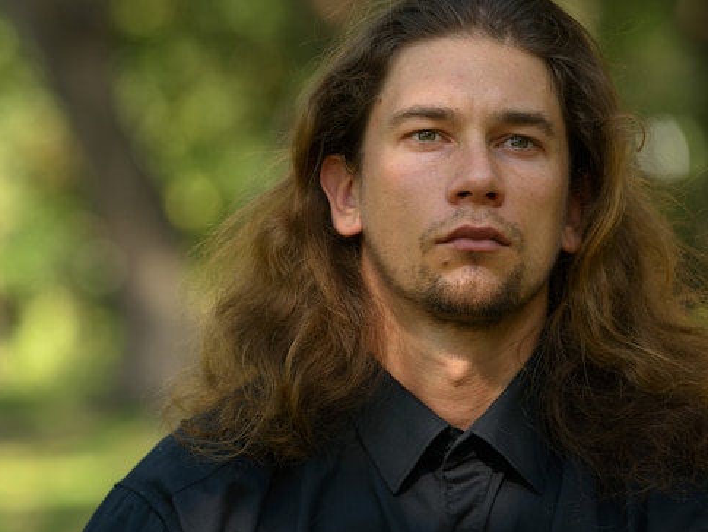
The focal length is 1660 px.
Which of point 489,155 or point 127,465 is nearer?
point 489,155

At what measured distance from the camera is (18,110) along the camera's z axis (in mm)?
28502

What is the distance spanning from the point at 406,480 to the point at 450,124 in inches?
29.9

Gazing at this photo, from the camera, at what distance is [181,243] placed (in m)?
20.7

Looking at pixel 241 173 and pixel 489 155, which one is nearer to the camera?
pixel 489 155

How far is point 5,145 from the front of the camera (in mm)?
30958

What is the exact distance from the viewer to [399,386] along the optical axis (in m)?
3.63

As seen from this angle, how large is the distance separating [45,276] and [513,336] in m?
37.9

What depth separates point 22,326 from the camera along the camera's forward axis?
45.6m

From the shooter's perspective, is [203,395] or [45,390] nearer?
[203,395]

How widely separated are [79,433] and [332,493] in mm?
16650

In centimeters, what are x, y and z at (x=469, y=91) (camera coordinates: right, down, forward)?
(25, -37, 357)

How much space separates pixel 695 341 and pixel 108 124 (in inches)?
553

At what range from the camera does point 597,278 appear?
381 centimetres

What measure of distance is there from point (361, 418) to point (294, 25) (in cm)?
1443

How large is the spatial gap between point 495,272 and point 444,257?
0.37ft

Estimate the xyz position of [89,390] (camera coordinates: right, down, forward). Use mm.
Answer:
(-4709, 2224, 29583)

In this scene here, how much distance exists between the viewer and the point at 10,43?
2344cm

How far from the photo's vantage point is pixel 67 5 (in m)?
16.3

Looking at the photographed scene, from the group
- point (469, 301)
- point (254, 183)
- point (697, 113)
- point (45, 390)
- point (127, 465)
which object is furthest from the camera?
point (45, 390)

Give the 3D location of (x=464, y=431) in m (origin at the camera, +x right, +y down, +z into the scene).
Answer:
(0.24, 0.35, 3.54)

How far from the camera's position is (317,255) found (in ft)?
13.0

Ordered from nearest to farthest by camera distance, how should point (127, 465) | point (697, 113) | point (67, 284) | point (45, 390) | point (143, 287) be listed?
point (127, 465) → point (143, 287) → point (697, 113) → point (45, 390) → point (67, 284)
